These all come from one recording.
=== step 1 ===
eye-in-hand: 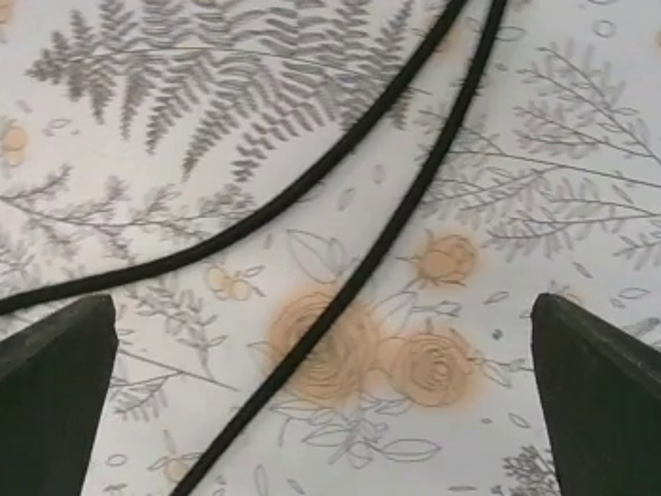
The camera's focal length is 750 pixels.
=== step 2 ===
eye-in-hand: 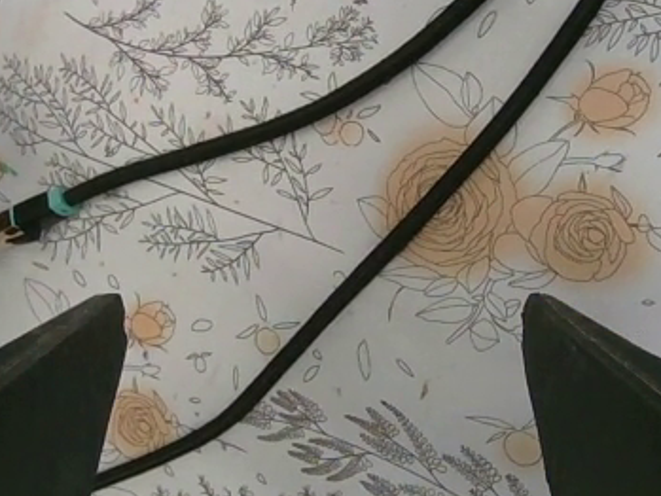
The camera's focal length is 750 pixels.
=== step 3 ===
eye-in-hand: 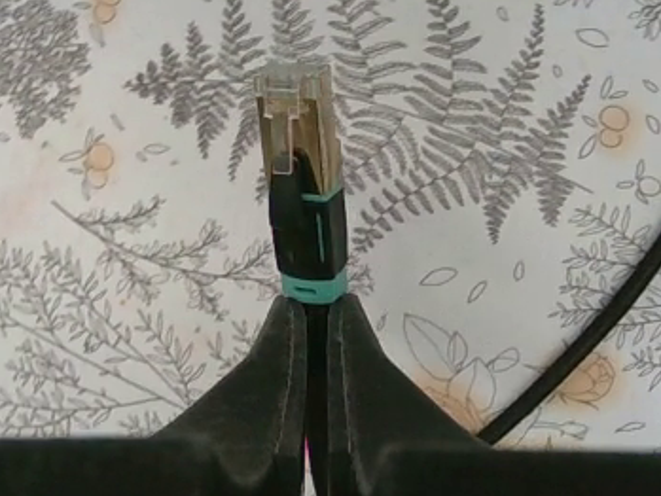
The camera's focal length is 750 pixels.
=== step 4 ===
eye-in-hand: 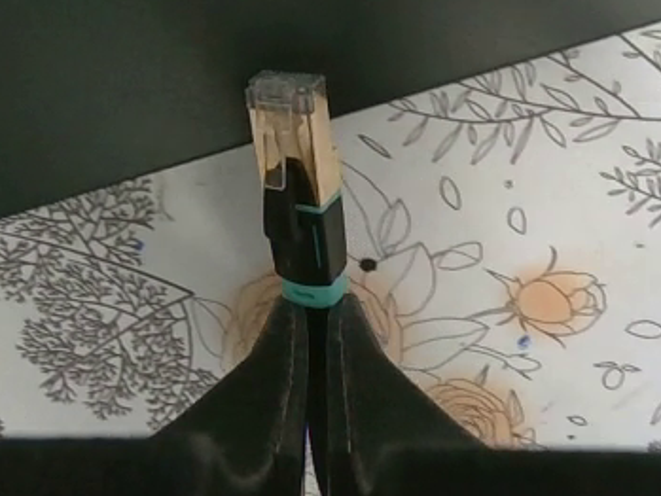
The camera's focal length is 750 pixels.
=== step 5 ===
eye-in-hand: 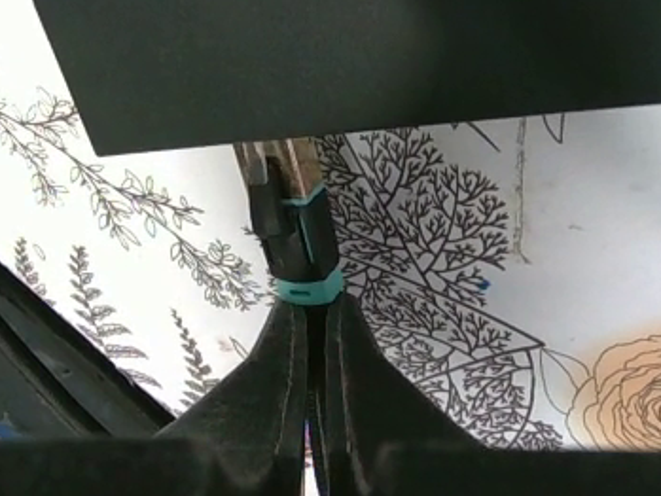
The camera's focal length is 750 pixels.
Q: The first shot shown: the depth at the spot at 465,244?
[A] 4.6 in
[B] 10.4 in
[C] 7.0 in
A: B
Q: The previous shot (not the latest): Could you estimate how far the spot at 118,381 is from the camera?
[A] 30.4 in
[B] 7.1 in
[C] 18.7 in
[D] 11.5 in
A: B
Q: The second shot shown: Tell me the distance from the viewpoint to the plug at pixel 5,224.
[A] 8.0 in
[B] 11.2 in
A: B
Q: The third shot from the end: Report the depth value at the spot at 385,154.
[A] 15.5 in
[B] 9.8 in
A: B
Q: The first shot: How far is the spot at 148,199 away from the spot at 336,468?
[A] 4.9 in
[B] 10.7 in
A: A
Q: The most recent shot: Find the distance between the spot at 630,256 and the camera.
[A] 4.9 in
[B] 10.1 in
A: A
